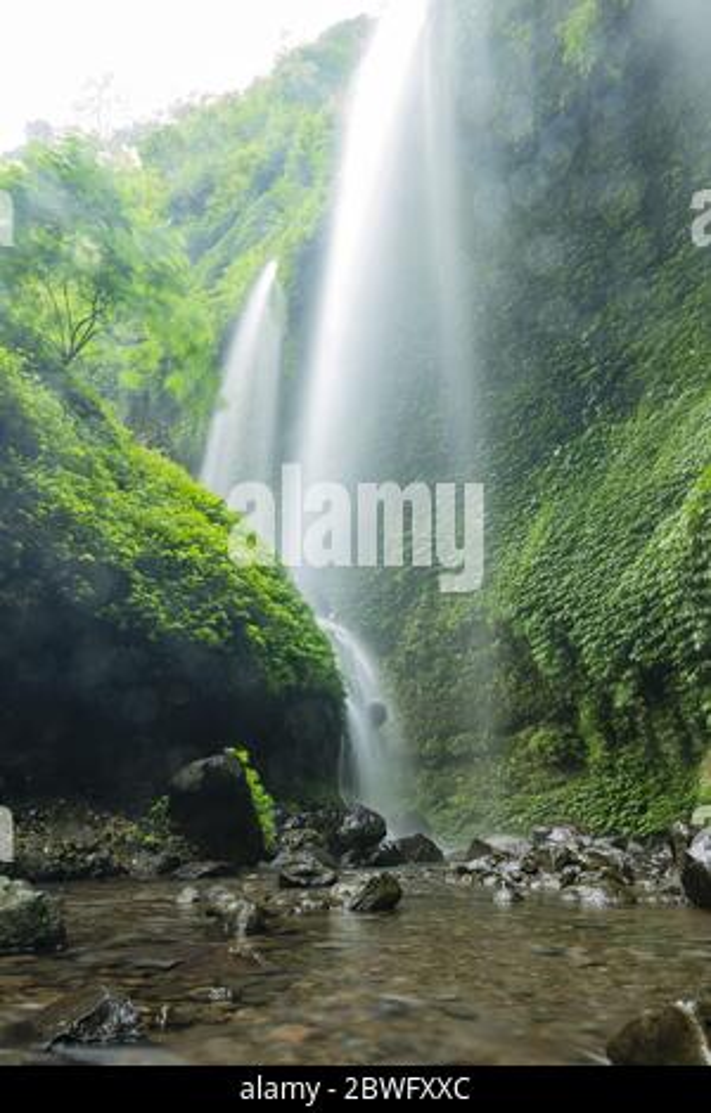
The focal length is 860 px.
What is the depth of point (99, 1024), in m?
2.82
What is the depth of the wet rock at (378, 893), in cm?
595.3
